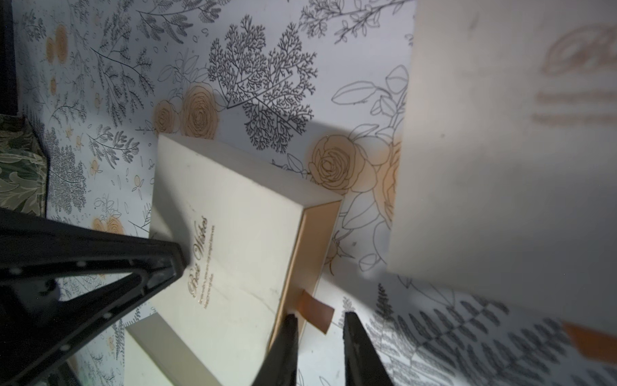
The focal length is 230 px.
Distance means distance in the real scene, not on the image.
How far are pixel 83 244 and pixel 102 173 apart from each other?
0.690ft

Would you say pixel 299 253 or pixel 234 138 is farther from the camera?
pixel 234 138

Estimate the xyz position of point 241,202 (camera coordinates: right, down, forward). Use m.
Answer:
(-0.027, 0.003, 0.093)

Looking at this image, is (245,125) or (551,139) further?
(245,125)

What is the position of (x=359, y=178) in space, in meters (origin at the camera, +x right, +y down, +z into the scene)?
(0.023, -0.006, 0.101)

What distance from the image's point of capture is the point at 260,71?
128 mm

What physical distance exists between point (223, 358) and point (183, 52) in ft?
0.578

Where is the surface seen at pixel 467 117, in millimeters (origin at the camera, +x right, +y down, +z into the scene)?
(37, -16, 52)

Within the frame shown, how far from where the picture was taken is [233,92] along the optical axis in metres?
0.140

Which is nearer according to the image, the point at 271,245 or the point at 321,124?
the point at 271,245

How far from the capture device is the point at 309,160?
0.115 m

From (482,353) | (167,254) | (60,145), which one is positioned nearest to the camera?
(482,353)

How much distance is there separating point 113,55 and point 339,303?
27.7 cm

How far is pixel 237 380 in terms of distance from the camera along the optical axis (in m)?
0.100

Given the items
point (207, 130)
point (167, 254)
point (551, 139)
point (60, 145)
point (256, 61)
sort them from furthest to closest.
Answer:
point (60, 145), point (207, 130), point (256, 61), point (167, 254), point (551, 139)

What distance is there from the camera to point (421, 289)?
91mm

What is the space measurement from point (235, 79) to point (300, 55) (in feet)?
0.153

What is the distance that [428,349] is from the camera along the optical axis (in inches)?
3.58

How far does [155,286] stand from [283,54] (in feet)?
0.399

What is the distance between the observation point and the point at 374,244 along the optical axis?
0.100m

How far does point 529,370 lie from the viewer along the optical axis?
0.246 ft

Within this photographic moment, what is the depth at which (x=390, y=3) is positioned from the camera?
90 millimetres

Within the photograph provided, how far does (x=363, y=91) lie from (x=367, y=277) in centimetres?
7.6
